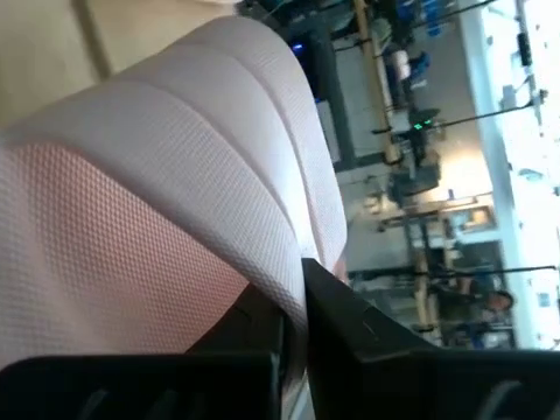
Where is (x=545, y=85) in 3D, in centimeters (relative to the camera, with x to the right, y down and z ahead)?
(267.8, -125.7, 394.0)

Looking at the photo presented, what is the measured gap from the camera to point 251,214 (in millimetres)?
88

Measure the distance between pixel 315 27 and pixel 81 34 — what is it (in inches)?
108.57

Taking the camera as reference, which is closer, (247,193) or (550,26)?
(247,193)

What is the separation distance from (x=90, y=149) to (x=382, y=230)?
4.598m

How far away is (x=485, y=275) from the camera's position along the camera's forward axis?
3892mm

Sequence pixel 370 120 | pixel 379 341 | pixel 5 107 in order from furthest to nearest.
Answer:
pixel 370 120
pixel 5 107
pixel 379 341

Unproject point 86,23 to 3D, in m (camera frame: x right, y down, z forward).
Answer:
(-0.201, -0.194, 0.379)

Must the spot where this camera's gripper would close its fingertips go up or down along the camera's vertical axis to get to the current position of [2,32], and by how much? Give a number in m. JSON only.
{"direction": "up", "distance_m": 0.166}

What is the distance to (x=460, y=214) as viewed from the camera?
14.293 ft

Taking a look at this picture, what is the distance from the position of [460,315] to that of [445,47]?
2.843m

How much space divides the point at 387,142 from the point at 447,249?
192.7 cm

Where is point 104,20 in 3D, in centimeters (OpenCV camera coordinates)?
(-19.3, -20.9, 40.2)

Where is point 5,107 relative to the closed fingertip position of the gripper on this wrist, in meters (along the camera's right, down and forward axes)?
(-0.225, -0.101, 0.179)

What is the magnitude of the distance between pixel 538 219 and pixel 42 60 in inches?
188.27

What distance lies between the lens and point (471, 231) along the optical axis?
4.330 meters

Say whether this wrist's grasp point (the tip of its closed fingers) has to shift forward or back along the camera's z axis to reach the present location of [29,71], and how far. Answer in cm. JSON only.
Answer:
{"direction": "forward", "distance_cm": 20.3}

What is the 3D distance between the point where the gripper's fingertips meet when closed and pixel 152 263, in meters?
0.044

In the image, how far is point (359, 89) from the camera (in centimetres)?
311.2

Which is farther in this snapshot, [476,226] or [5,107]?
[476,226]

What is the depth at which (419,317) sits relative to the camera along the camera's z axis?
12.446 feet

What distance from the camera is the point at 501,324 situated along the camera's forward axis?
3.898 meters

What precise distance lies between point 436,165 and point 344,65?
6.217 feet

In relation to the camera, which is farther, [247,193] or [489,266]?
[489,266]

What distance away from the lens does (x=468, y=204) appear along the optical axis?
4313mm

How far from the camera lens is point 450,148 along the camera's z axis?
4.299m

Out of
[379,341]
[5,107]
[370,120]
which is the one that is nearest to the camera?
[379,341]
